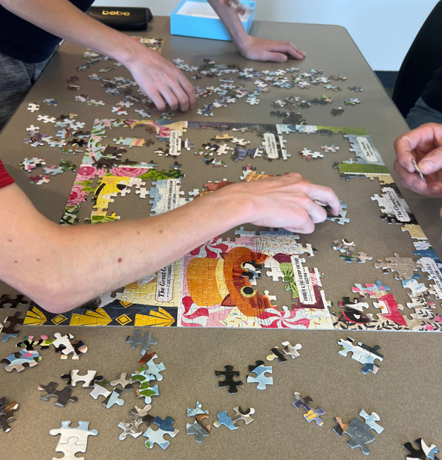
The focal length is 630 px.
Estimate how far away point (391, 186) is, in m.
0.70
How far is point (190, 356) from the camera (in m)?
0.51
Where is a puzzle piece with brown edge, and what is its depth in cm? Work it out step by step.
Location: (57, 394)
Edge pixels: (37, 388), (77, 400)
Apparent size = √((77 − 37)² + (400 − 388)²) = 42 px
True size ≈ 3.2 cm
Depth = focal length × true size ÷ apparent size = 630 × 3.2 ÷ 42 = 48.0 cm
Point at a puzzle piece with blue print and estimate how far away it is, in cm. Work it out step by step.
Location: (260, 375)
Edge pixels: (255, 362), (265, 388)
Apparent size = √((265 − 255)² + (388 − 362)²) = 28 px
True size ≈ 2.3 cm
Depth = focal length × true size ÷ apparent size = 630 × 2.3 ÷ 28 = 51.8 cm
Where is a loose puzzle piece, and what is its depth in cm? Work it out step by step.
Location: (359, 431)
Edge pixels: (333, 429), (381, 432)
Apparent size = √((381 − 333)² + (432 − 429)²) = 48 px
True size ≈ 3.6 cm
Depth = focal length × true size ÷ apparent size = 630 × 3.6 ÷ 48 = 47.2 cm
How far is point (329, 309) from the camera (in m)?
0.55
